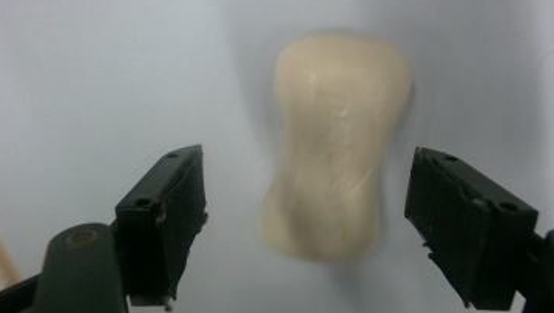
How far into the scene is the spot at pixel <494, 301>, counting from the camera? 2.9 inches
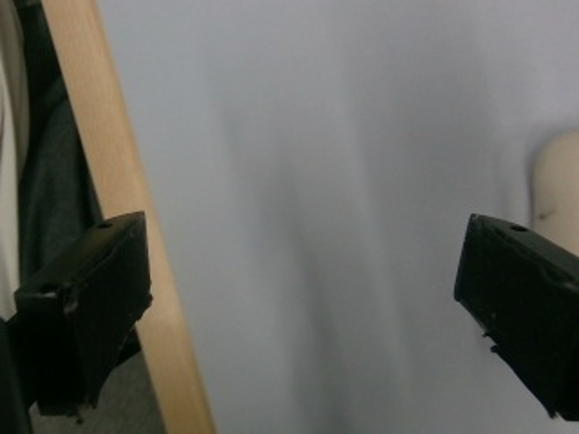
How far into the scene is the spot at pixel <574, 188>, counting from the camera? 6.0 inches
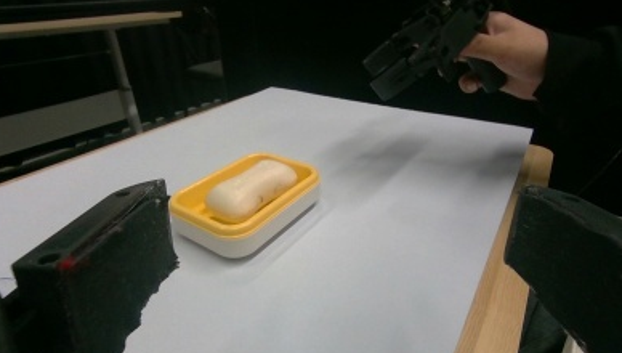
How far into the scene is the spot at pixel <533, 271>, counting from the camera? 3.3 inches
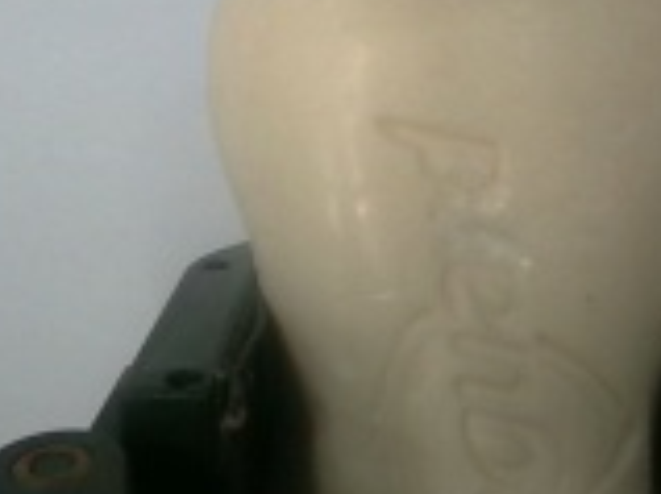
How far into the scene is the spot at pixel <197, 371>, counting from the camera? 2.8 inches
